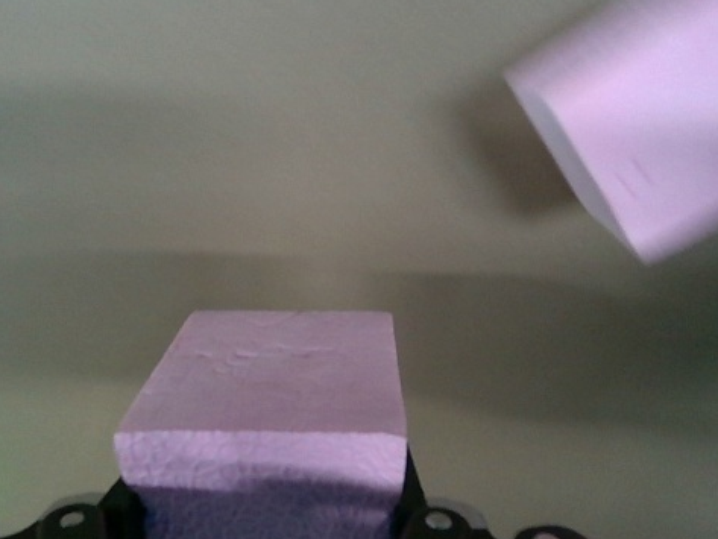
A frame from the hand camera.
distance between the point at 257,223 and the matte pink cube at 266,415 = 14.7 cm.
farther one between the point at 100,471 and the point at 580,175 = The point at 100,471.
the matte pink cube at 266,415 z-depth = 12.4 cm.
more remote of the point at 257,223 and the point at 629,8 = The point at 257,223.
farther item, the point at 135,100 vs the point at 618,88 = The point at 135,100.
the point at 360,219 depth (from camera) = 25.7 cm.
